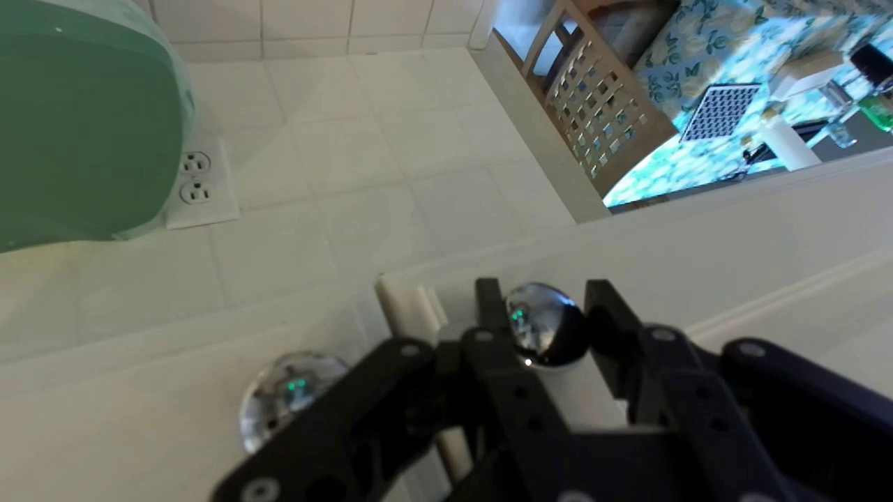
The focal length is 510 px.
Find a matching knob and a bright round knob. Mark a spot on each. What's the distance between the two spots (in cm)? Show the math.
Matching knob: pixel (286, 397), depth ≈ 13.1 cm
Bright round knob: pixel (541, 326), depth ≈ 16.6 cm
Offset across the image ≈ 7.3 cm
Depth offset = 16.6 - 13.1 = 3.5 cm
Distance = √(offset across the image² + depth offset²) = √(7.3² + 3.5²) = 8.1 cm
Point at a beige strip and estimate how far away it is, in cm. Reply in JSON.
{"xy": [398, 307], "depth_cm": 17.1}
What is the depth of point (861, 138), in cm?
240.8
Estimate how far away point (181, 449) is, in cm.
13.0
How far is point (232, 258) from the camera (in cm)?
47.9
